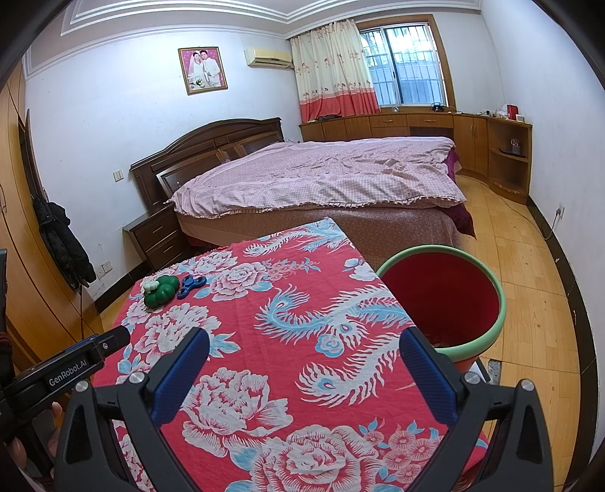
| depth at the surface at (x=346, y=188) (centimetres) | 89 |
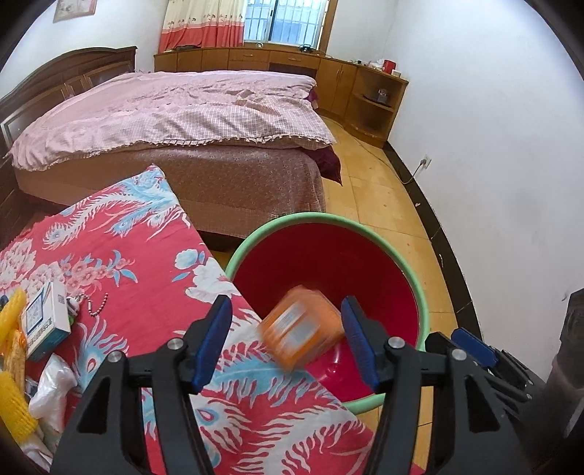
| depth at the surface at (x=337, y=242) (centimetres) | 31 |
